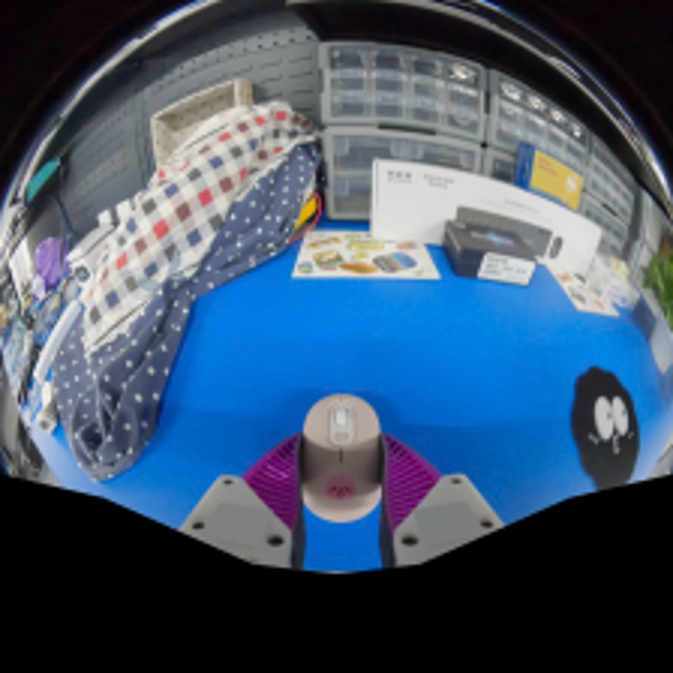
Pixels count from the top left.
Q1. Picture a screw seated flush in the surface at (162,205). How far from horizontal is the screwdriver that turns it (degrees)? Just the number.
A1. 35

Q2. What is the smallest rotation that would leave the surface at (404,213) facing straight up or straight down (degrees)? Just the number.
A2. 88

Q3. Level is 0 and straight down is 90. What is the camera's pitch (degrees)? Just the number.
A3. 48

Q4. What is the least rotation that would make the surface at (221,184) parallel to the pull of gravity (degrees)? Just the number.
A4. 17

